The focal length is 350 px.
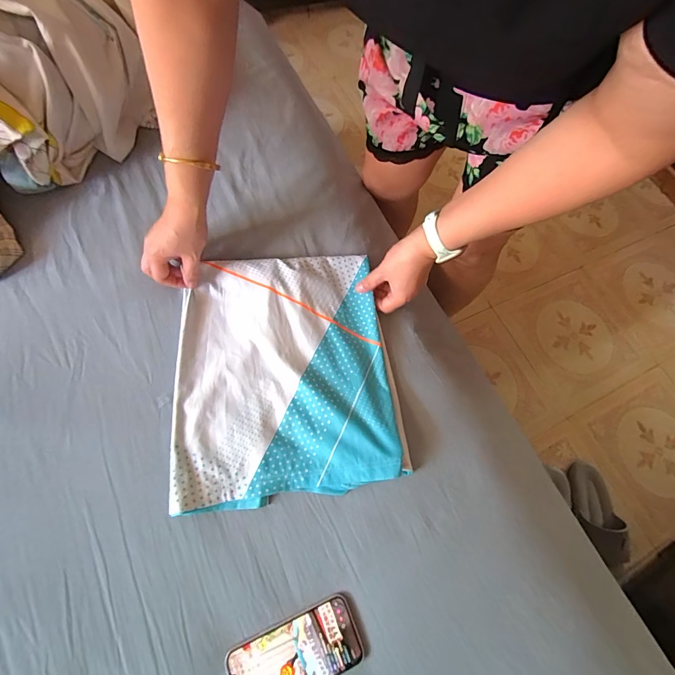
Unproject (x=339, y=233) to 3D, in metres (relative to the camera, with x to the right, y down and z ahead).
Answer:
(0.004, -0.179, 0.603)

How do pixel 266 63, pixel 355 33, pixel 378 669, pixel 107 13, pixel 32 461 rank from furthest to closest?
pixel 355 33, pixel 266 63, pixel 107 13, pixel 32 461, pixel 378 669

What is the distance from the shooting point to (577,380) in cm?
107.9

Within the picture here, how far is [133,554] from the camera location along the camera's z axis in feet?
1.377

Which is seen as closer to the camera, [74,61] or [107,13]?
[74,61]

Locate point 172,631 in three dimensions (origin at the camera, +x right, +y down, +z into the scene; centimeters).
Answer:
(-18.7, 33.3, 39.8)

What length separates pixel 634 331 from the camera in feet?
3.764

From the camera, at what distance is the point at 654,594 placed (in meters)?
0.855

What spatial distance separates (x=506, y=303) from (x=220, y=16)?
1.081m

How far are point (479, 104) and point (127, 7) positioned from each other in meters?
0.602

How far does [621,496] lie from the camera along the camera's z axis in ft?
3.134

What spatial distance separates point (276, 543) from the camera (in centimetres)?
43.7

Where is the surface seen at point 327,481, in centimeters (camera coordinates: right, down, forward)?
(-1.2, 18.9, 45.8)

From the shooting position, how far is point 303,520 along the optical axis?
44.9 centimetres

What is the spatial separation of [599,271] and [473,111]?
1126mm

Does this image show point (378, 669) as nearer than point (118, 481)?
Yes

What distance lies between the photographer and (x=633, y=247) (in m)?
1.286

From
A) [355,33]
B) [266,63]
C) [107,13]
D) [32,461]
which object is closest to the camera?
[32,461]

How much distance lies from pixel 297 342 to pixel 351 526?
0.252 m

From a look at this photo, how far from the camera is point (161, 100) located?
0.373m

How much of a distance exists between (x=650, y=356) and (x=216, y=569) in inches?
52.81

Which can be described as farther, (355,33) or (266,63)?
(355,33)

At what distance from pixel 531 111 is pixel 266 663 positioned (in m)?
0.700
